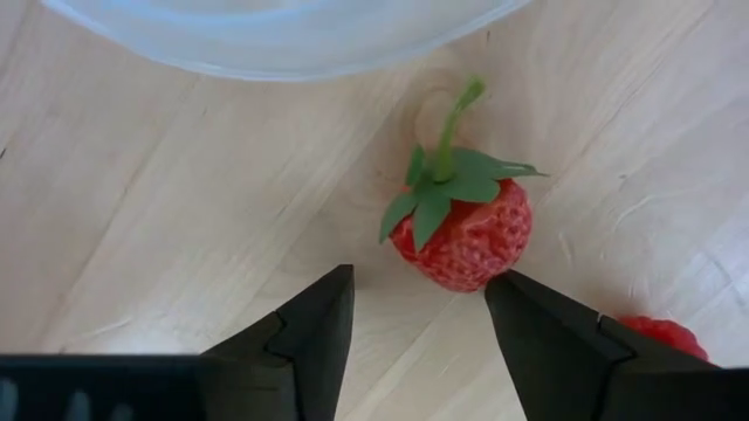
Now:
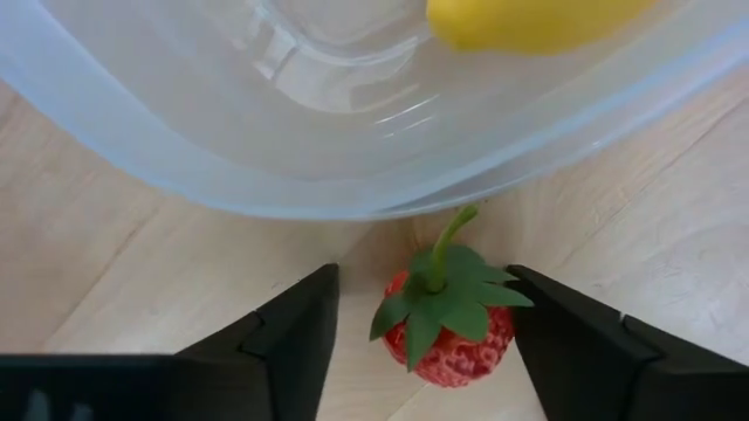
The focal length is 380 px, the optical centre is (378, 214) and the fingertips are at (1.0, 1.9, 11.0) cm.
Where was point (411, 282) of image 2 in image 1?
[418, 180]
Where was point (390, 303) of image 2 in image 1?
[396, 202]
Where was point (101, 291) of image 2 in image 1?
[112, 241]
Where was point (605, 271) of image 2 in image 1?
[629, 161]
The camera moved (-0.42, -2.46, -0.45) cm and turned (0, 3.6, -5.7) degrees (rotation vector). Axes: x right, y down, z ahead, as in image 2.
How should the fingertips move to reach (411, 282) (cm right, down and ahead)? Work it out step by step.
Match in image 1: (418, 180)
Lens distortion: small
With the camera's turn undone = (418, 180) rotated by (0, -3.6, 5.7) degrees = (397, 183)
Disparity in y = 183 - 282 = -99 px
Pixels from centre = 183 - 214 = -31 px
Depth = (focal length * move down - pixels from centre * move ahead) / disparity = (380 * (-2.46) - (-31) * (-0.45)) / (-99) = (-934.8 - 13.95) / (-99) = -948.75 / (-99) = 9.6 cm
Right of the camera = (x - centre x) * depth / focal length = (411 - 378) * 9.6 / 380 = 0.8 cm
Down from the camera = (y - centre y) * depth / focal length = (282 - 214) * 9.6 / 380 = 1.7 cm
Offset = (right, down, depth) - fingertips = (0.8, 1.7, 9.6) - (1.0, 1.9, 11.0) = (-0.2, -0.2, -1.4) cm
Would the fingertips close on that exact spot? yes
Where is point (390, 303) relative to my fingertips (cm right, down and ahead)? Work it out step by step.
Match in image 1: (396, 202)
Lens distortion: small
With the camera's turn undone = (396, 202) rotated by (0, -3.6, 5.7) degrees = (373, 203)
Disparity in y = 203 - 303 = -100 px
Pixels from centre = 203 - 214 = -11 px
Depth = (focal length * move down - pixels from centre * move ahead) / disparity = (380 * (-2.46) - (-11) * (-0.45)) / (-100) = (-934.8 - 4.95) / (-100) = -939.75 / (-100) = 9.4 cm
Right of the camera = (x - centre x) * depth / focal length = (390 - 378) * 9.4 / 380 = 0.3 cm
Down from the camera = (y - centre y) * depth / focal length = (303 - 214) * 9.4 / 380 = 2.2 cm
Offset = (right, down, depth) - fingertips = (0.3, 2.2, 9.4) - (1.0, 1.9, 11.0) = (-0.7, 0.3, -1.6) cm
Would the fingertips close on that exact spot? yes
